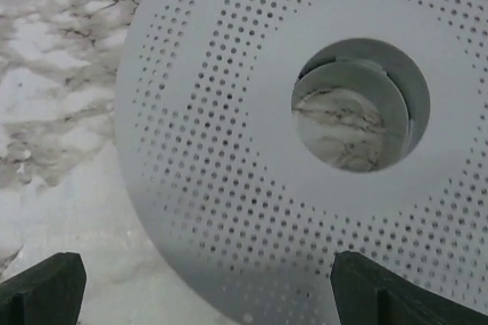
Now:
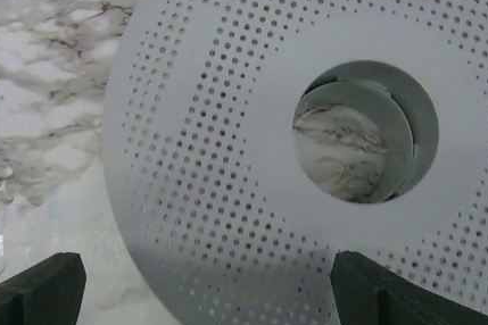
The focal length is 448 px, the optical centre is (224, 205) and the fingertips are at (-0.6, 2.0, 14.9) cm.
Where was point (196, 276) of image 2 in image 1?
[208, 258]
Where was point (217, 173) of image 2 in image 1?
[217, 155]
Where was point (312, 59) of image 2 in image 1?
[310, 38]
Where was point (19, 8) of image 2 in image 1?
[37, 1]
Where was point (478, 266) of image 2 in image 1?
[468, 229]
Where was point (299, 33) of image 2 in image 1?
[297, 13]
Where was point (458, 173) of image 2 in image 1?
[449, 142]
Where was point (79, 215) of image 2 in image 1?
[92, 194]
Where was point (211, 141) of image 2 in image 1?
[213, 122]
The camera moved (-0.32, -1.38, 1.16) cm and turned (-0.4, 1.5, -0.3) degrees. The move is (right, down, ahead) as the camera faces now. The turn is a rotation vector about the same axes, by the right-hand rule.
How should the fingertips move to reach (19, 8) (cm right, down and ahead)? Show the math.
In image 1: (37, 1)
Lens distortion: too large to triangulate
Depth by eye ~ 24.3 cm
Right of the camera ~ -11.3 cm
Down from the camera ~ -10.9 cm
From the fingertips = (right, down, depth) - fingertips = (-11.3, -10.9, 24.3) - (-0.6, 2.0, 14.9) = (-10.7, -12.9, 9.4) cm
Is that point where the fingertips would close? no
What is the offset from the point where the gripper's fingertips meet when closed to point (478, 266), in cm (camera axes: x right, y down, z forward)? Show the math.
In image 1: (468, 229)
Lens distortion: small
Without the rotation = (468, 229) rotated by (0.4, -1.5, 0.3) degrees = (453, 227)
Parallax in y = 227 - 266 = -39 px
Pixels from centre = 227 - 205 = 22 px
Depth = (focal length * move down - pixels from centre * move ahead) / parallax = (448 * (-1.38) - 22 * 1.16) / (-39) = (-618.24 - 25.52) / (-39) = -643.76 / (-39) = 16.5 cm
Right of the camera = (x - centre x) * depth / focal length = (478 - 224) * 16.5 / 448 = 9.4 cm
Down from the camera = (y - centre y) * depth / focal length = (266 - 205) * 16.5 / 448 = 2.2 cm
From the fingertips = (right, down, depth) - fingertips = (9.4, 2.2, 16.5) - (-0.6, 2.0, 14.9) = (10.0, 0.2, 1.6) cm
Is that point where the fingertips would close? no
